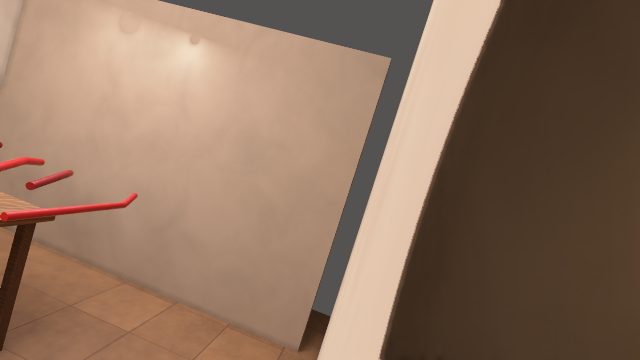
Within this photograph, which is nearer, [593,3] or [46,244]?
[593,3]

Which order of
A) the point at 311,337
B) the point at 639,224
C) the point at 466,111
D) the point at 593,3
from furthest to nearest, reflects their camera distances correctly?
the point at 311,337, the point at 466,111, the point at 593,3, the point at 639,224

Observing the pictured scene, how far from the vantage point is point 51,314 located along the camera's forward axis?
6.296 ft

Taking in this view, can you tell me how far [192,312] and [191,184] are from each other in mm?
966

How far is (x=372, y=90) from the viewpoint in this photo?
7.290 feet

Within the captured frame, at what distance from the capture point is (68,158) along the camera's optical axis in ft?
8.67

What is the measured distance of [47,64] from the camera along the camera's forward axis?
8.792ft

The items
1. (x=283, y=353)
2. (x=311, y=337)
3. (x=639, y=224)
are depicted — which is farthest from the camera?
(x=311, y=337)

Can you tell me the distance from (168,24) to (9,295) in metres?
2.04

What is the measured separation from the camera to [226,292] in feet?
7.88

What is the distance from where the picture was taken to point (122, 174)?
2555 millimetres

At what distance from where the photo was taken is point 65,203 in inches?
104.16

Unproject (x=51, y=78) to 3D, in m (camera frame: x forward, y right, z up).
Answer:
(2.673, -2.260, 0.855)

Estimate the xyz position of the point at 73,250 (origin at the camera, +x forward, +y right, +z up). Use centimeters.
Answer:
(263.1, -204.3, -58.4)

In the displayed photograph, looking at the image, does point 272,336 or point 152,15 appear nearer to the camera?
point 272,336

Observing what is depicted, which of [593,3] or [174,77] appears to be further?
[174,77]

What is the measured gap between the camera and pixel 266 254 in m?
2.35

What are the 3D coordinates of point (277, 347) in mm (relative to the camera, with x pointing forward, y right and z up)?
(2291, -307, -1209)

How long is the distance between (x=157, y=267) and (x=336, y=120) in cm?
180.3

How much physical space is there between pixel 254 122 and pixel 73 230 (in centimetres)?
179.1

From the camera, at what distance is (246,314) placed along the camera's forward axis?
237.4cm

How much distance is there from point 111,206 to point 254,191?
0.89 metres

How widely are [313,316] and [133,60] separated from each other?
2.66 metres
